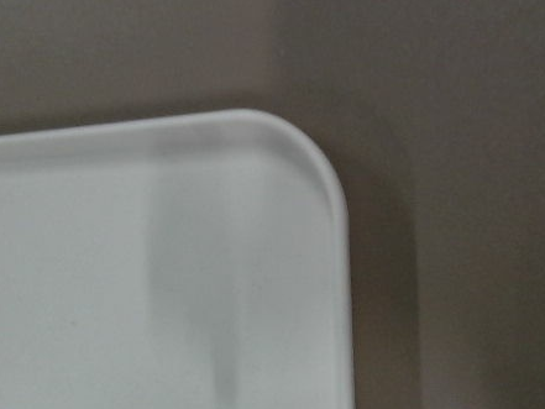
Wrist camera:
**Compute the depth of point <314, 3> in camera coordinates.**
19.6 cm.

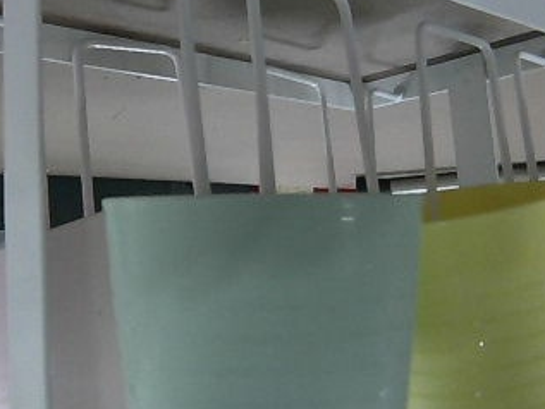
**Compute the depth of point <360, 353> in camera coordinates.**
16.4 cm.

